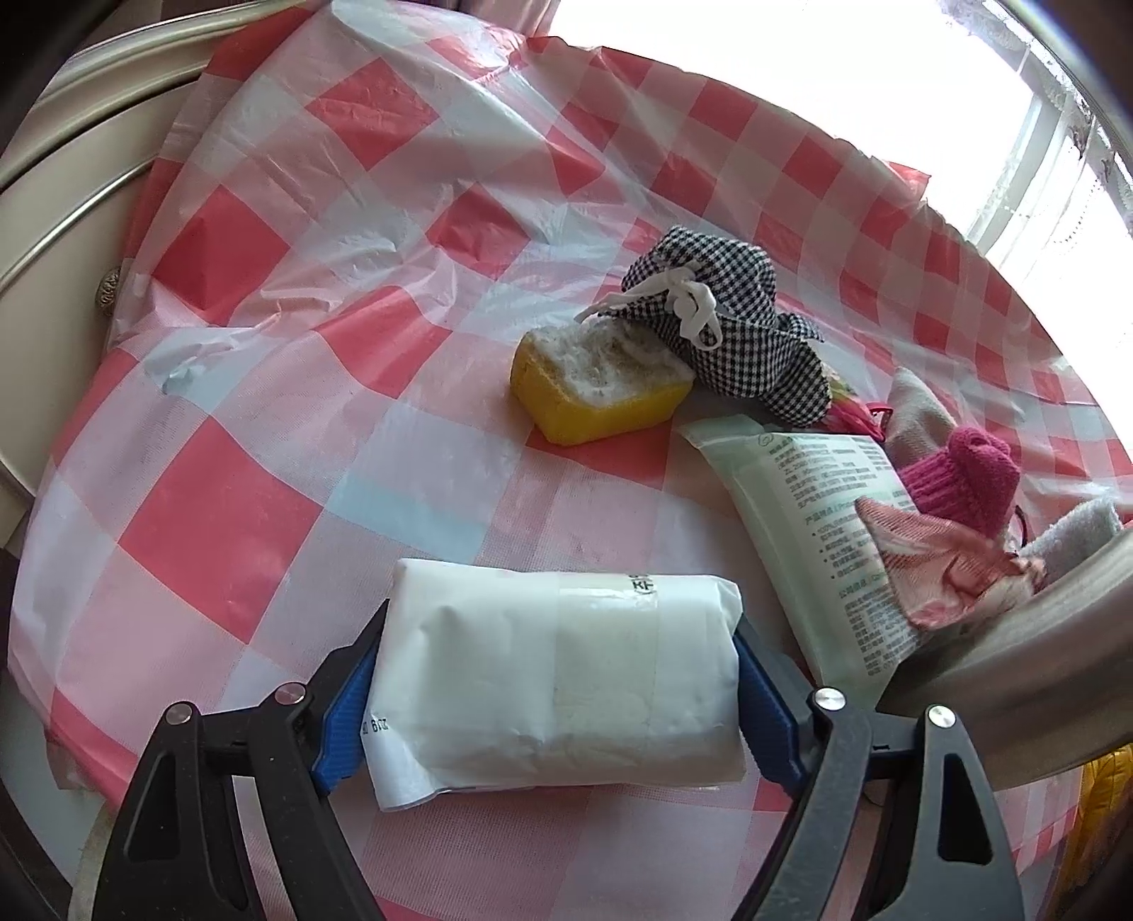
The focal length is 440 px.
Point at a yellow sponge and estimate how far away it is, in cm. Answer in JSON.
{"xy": [600, 378], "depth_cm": 15.8}
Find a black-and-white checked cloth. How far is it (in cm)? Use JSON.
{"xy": [765, 359], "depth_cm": 15.6}
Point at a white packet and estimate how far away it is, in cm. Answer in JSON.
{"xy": [505, 679], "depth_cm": 8.3}
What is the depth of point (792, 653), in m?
0.14
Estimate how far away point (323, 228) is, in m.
0.17
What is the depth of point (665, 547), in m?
0.15
